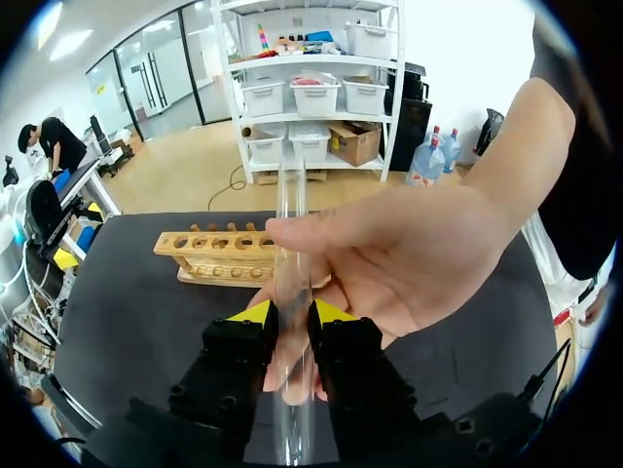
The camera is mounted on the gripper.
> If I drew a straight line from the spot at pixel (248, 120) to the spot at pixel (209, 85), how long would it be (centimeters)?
about 277.5 cm
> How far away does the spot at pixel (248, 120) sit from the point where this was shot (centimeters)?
about 126.7 cm
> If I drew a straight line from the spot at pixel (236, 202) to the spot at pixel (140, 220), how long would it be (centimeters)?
about 123.1 cm
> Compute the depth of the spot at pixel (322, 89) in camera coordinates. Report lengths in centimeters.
about 100.2 cm
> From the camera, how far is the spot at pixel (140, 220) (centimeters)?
about 39.0 cm
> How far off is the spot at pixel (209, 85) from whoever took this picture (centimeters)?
about 286.3 cm
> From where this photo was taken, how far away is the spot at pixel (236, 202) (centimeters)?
about 160.1 cm
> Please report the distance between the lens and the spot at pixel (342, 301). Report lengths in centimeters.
about 13.5 cm
